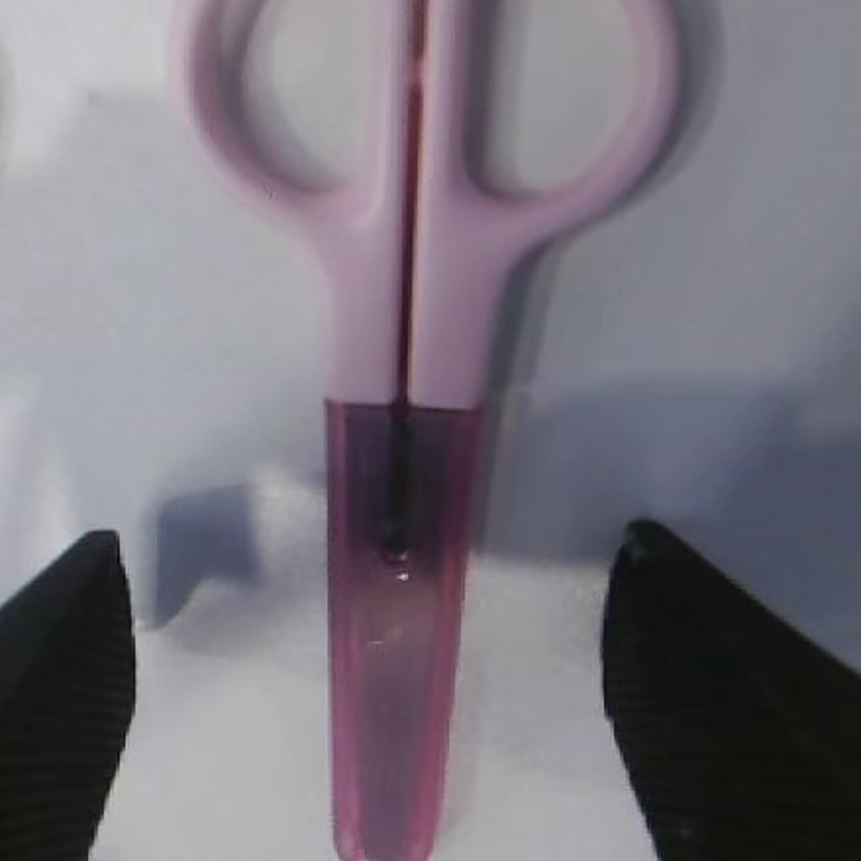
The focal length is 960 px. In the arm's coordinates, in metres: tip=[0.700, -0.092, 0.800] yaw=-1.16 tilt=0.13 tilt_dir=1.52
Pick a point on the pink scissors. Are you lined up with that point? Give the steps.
Pink scissors: pixel (416, 248)
Going straight down, the gripper lands at: (364, 555)
Gap right in the picture ≈ 0.006 m
Gap up in the picture ≈ 0.040 m
Picture right, in the arm's axes = (cos(yaw), sin(yaw)) = (cos(-1.16), sin(-1.16)) = (0.399, -0.917)
Picture up, in the arm's axes = (-sin(yaw), cos(yaw)) = (0.917, 0.399)
Move = gap right × picture right + gap up × picture up = 0.006 × (0.399, -0.917) + 0.040 × (0.917, 0.399) = (0.039, 0.010) m
Target = tip + move = (0.700, -0.092) + (0.039, 0.010) = (0.739, -0.082) m
Distance to move = √(0.039² + 0.010²) = 0.040 m
Lined up (within 0.02 m)? 0.040 ≥ 0.02, so no
